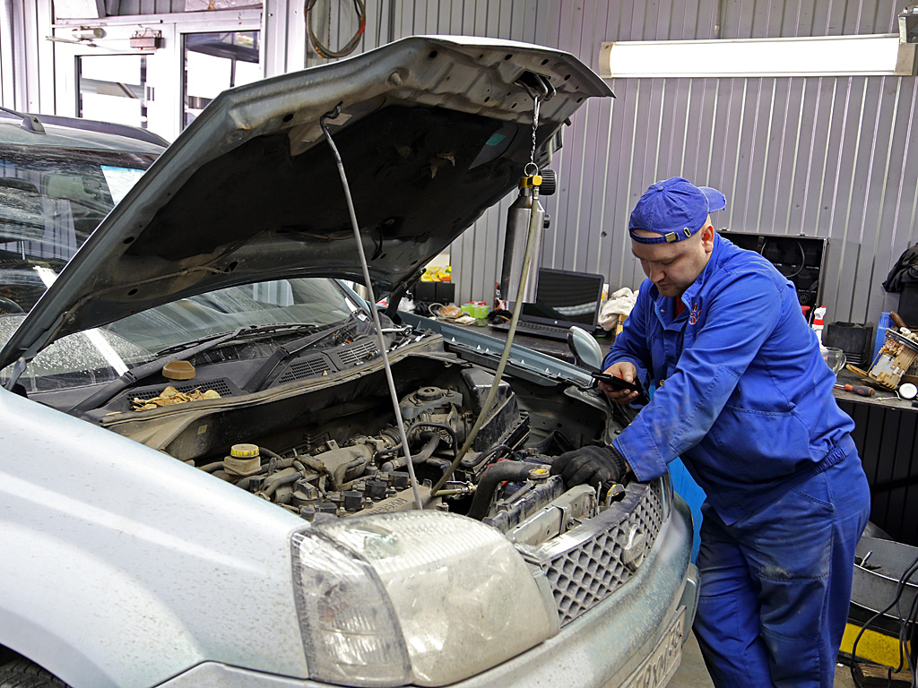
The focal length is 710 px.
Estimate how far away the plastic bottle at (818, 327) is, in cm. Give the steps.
Opposite edges: (825, 307), (819, 344)
Real span across the line of sight ≈ 23.5 cm
Span in pixels = √((825 - 819)² + (344 - 307)²) = 37 px
Depth = focal length × real span / span in pixels = 710 × 23.5 / 37 = 450.9 cm
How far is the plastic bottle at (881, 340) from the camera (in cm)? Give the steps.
Opposite edges: (889, 312), (872, 362)
Real span across the line of sight ≈ 31.1 cm
Span in pixels = √((889 - 872)² + (362 - 312)²) = 53 px
Depth = focal length × real span / span in pixels = 710 × 31.1 / 53 = 416.6 cm
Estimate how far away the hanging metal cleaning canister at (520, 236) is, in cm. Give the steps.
Opposite edges: (536, 175), (513, 301)
Real span across the line of sight ≈ 34.6 cm
Span in pixels = √((536 - 513)² + (301 - 175)²) = 128 px
Depth = focal length × real span / span in pixels = 710 × 34.6 / 128 = 191.9 cm
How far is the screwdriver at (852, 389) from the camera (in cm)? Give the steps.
Opposite edges: (835, 384), (874, 393)
Real span across the line of sight ≈ 20.6 cm
Span in pixels = √((874 - 835)² + (393 - 384)²) = 40 px
Depth = focal length × real span / span in pixels = 710 × 20.6 / 40 = 365.7 cm
